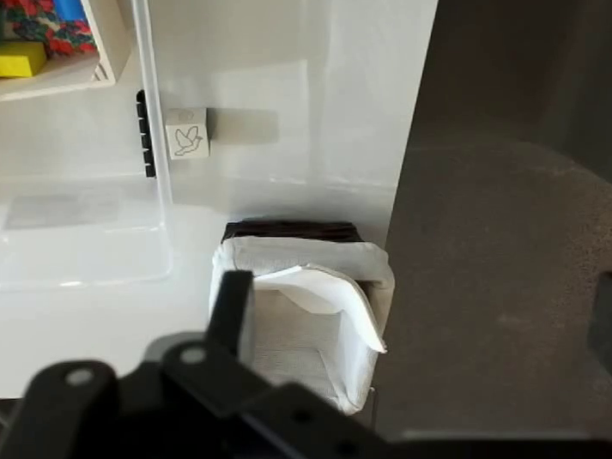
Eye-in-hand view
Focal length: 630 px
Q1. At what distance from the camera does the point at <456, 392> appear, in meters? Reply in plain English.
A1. Estimated at 1.802 m.

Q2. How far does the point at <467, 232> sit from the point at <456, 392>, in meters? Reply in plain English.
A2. About 0.572 m.

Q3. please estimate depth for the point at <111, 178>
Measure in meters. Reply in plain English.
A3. Somewhere near 0.531 m.

